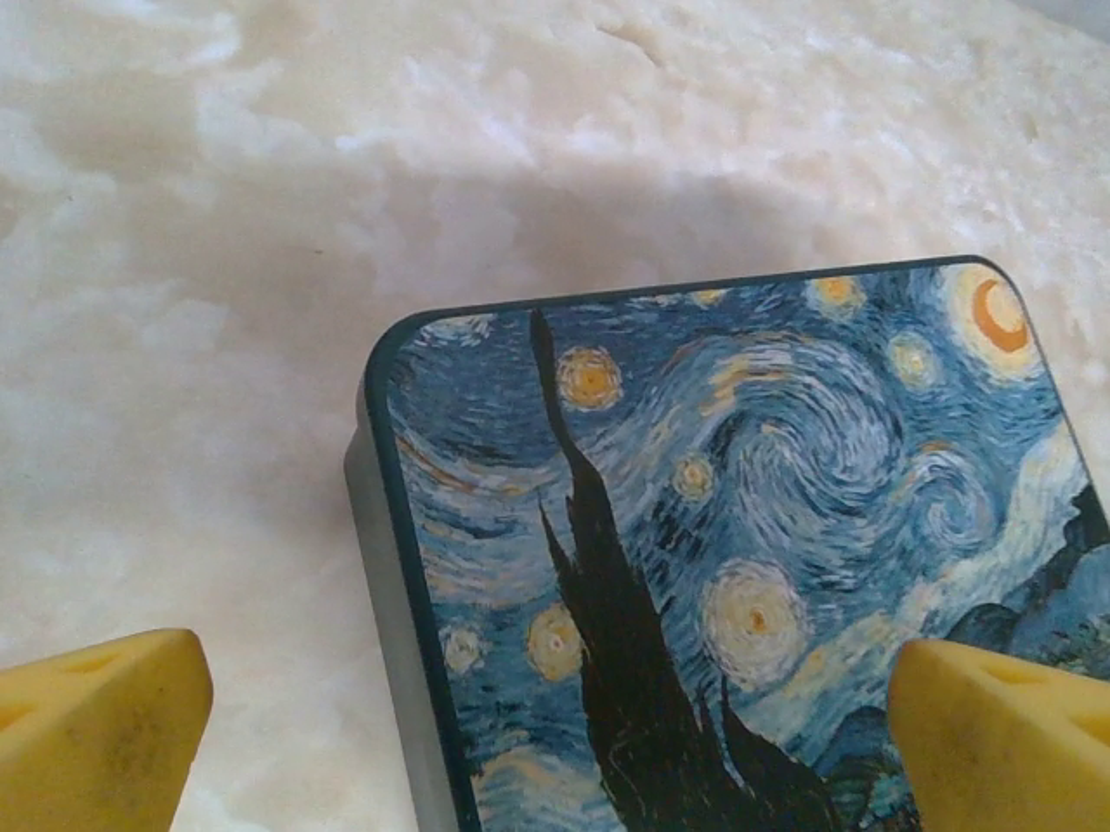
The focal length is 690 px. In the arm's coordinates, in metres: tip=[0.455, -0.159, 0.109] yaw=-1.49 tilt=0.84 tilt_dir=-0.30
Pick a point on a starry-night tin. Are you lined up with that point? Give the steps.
Starry-night tin: at (665, 519)
Spot straight below the gripper: (508, 666)
Error right in the picture ≈ 0.029 m
Error up in the picture ≈ 0.026 m
Picture right, in the arm's axes = (cos(yaw), sin(yaw)) = (cos(-1.49), sin(-1.49)) = (0.081, -0.997)
Picture up, in the arm's axes = (-sin(yaw), cos(yaw)) = (0.997, 0.081)
Move = error right * picture right + error up * picture up = 0.029 * (0.081, -0.997) + 0.026 * (0.997, 0.081) = (0.028, -0.027) m
Target = tip + move = (0.455, -0.159) + (0.028, -0.027) = (0.483, -0.186) m
Length of the move = sqrt(0.028^2 + (-0.027)^2) = 0.039 m
Lined up (within 0.02 m)? 0.039 >= 0.02, so no
